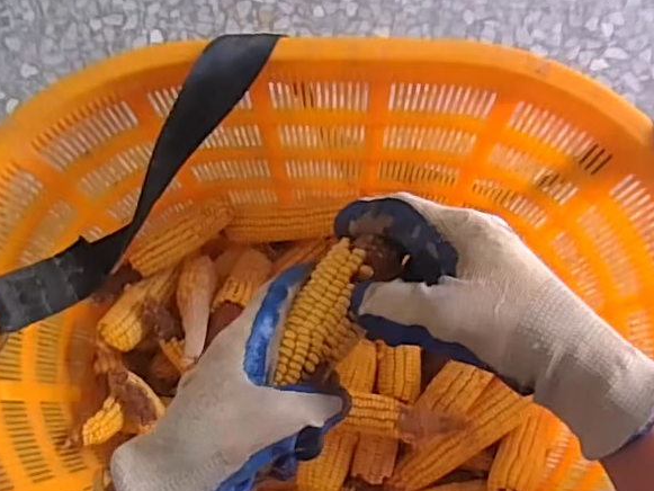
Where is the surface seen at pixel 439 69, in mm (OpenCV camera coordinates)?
(92, -141, 561)

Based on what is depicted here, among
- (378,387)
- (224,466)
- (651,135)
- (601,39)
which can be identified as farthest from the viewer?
(601,39)

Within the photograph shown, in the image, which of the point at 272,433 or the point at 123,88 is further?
the point at 123,88

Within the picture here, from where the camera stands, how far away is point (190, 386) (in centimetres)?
30.5

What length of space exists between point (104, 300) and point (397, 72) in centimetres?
40.1

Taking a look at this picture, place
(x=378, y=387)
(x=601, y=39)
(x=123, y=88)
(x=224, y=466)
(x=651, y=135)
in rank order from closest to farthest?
(x=224, y=466), (x=651, y=135), (x=123, y=88), (x=378, y=387), (x=601, y=39)

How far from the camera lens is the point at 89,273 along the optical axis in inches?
21.45

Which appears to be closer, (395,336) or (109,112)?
(395,336)

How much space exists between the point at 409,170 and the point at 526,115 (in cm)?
15.4

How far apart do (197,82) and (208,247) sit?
290 mm

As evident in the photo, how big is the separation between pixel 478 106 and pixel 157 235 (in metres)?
0.363

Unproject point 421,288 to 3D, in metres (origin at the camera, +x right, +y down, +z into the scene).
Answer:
(0.044, 0.022, 0.306)

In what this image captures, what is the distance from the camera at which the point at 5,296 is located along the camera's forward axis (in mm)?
521

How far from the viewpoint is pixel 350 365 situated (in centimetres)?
64.4

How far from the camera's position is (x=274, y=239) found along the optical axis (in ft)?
2.496

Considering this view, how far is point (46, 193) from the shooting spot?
605mm

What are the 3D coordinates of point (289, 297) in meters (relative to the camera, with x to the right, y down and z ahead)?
(-0.021, 0.029, 0.342)

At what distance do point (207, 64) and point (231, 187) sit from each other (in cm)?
19.3

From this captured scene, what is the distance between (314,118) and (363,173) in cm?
11.1

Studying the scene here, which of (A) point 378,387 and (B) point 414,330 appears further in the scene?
(A) point 378,387

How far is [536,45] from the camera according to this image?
2.997 feet

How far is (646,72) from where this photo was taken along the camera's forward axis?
0.894 metres

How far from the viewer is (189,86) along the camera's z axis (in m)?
0.529
